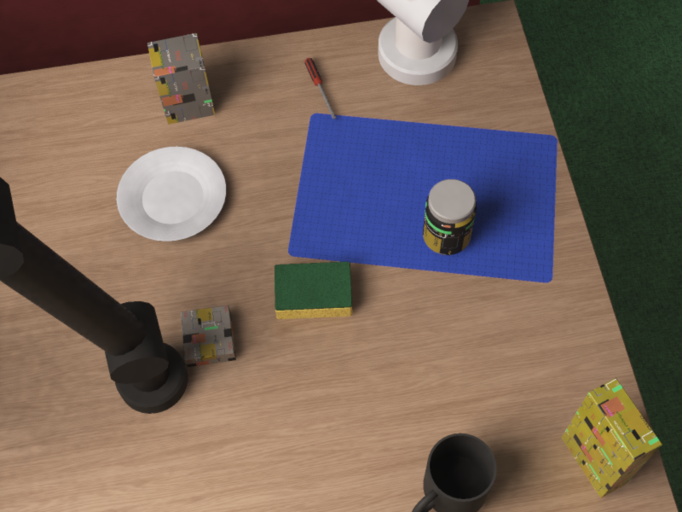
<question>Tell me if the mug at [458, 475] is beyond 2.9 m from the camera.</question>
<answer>No.</answer>
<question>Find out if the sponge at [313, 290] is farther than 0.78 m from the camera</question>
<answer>Yes.</answer>
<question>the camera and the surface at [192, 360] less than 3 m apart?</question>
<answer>Yes.</answer>
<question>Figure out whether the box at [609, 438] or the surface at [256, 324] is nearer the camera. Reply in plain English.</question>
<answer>Between the surface at [256, 324] and the box at [609, 438], the one closer to the camera is the box at [609, 438].</answer>
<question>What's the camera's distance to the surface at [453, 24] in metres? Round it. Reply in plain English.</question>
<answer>The surface at [453, 24] appears at a camera distance of 1.5 m.</answer>
